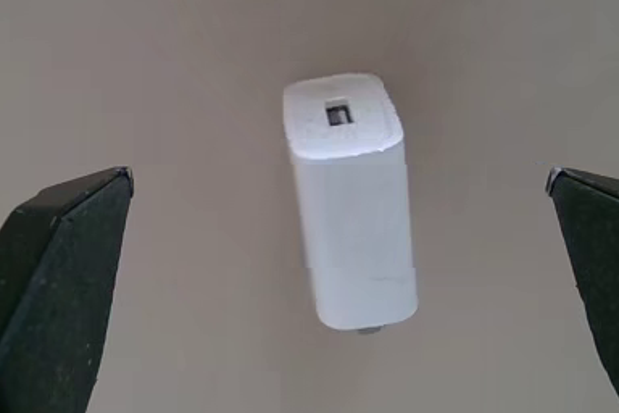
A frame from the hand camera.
open gripper how much for the white charger near (342, 129)? Answer: 0.022 m
How far from the camera would you say the white charger near (342, 129) is? Answer: 0.133 m
Roughly how long would you say the white charger near (342, 129) is? Answer: 0.060 m
